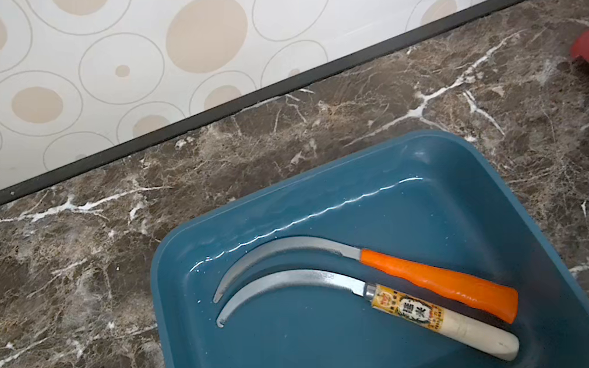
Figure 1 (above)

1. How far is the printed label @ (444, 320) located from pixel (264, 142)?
Roughly 27.2 cm.
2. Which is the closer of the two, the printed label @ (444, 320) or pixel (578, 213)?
The printed label @ (444, 320).
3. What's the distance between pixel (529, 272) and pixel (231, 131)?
Roughly 35.0 cm.
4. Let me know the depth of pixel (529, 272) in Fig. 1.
Roughly 41.5 cm.
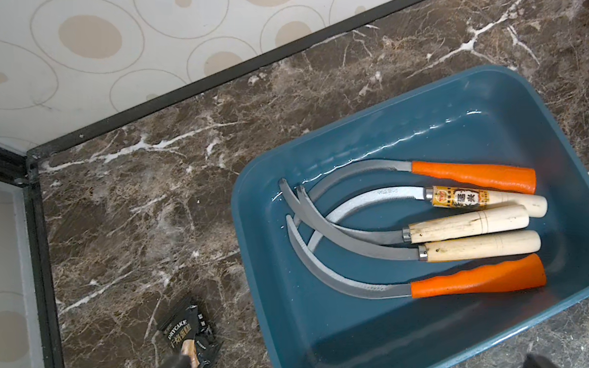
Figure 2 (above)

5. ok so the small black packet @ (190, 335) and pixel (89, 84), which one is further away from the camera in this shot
Pixel (89, 84).
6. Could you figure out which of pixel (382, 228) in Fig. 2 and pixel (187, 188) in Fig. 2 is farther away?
Pixel (187, 188) in Fig. 2.
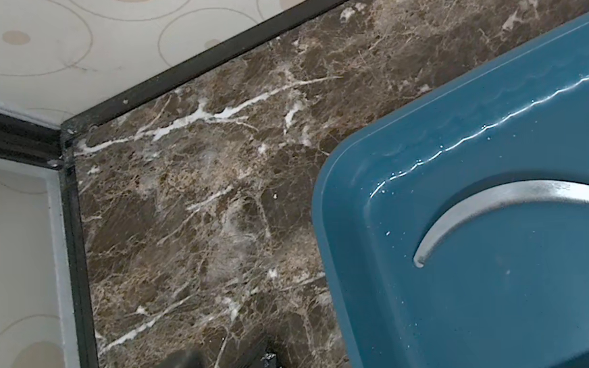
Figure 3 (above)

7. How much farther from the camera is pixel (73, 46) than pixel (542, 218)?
Roughly 16.5 cm.
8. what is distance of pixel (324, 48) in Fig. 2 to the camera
Roughly 48.0 cm.
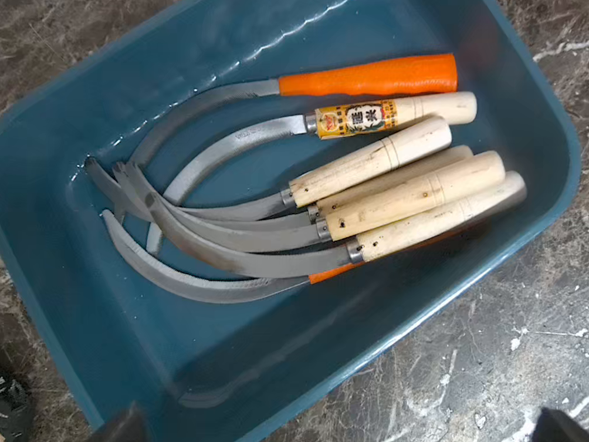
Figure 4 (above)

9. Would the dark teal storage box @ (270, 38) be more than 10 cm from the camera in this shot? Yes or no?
Yes.
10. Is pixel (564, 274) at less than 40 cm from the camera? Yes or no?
Yes.
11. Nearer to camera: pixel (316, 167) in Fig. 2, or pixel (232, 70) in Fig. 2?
Pixel (316, 167) in Fig. 2.
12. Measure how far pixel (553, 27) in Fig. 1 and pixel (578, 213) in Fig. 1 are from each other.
Roughly 24.9 cm.
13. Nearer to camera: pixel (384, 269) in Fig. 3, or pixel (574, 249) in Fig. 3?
Pixel (574, 249) in Fig. 3.
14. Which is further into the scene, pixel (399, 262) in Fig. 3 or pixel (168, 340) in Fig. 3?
Pixel (168, 340) in Fig. 3.
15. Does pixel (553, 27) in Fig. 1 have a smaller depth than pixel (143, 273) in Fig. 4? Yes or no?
No.
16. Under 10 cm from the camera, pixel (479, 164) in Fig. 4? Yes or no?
No.
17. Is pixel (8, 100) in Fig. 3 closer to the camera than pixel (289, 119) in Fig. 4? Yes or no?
No.
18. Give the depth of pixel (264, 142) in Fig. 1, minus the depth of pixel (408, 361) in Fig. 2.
21.3 cm.
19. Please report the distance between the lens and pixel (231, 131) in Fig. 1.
Roughly 52.4 cm.
